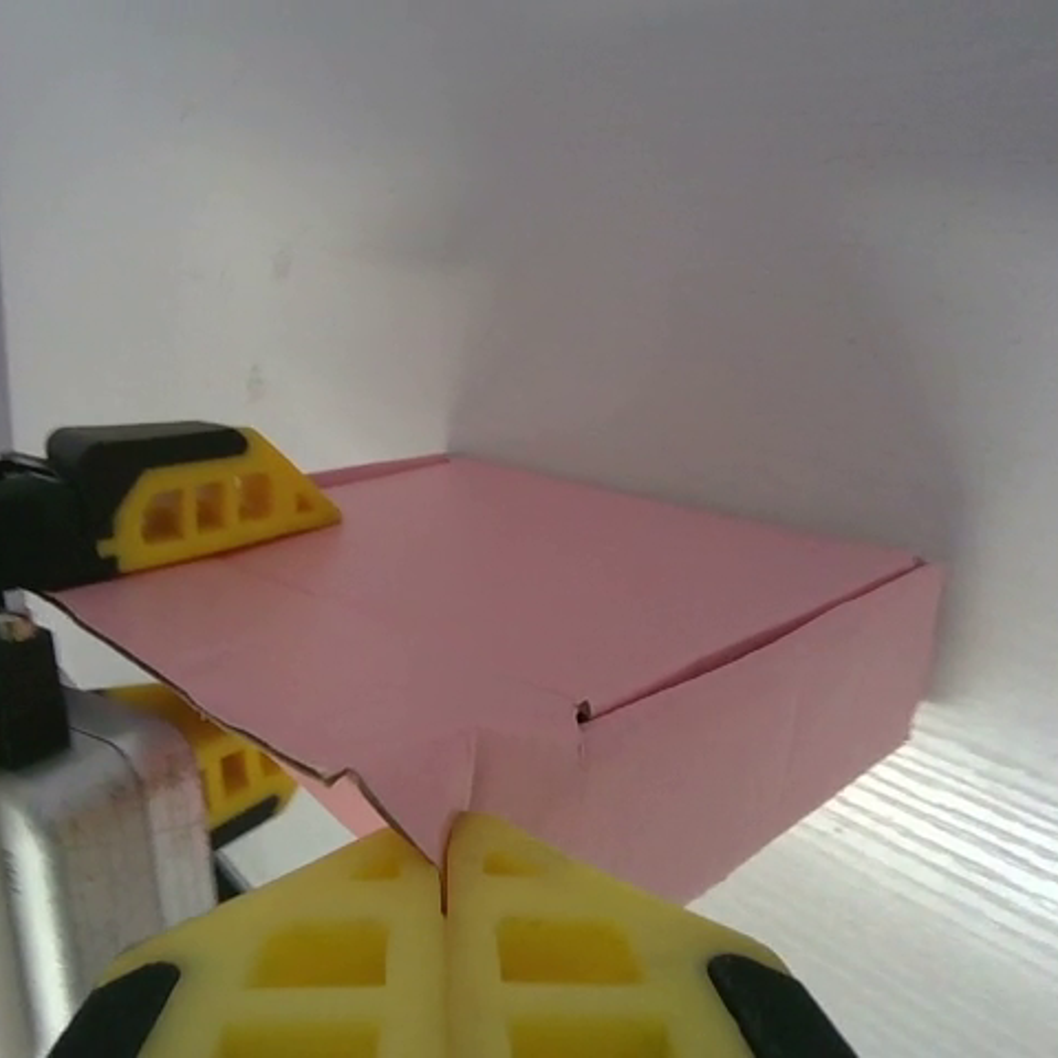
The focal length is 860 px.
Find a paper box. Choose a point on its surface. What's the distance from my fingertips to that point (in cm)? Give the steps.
Where the fingertips would meet: at (434, 856), depth ≈ 9.4 cm
Paper box: at (649, 682), depth ≈ 11.6 cm
Forward = object depth - fingertip depth = 11.6 - 9.4 = 2.2 cm
Right of the fingertips ≈ 2.9 cm
Down from the fingertips ≈ -1.5 cm
Straight-line distance = sqrt(forward^2 + right^2 + down^2) = sqrt(2.2^2 + 2.9^2 + (-1.5)^2) = 3.9 cm
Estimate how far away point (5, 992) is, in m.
0.110
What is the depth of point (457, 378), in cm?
26.7
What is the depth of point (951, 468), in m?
0.166
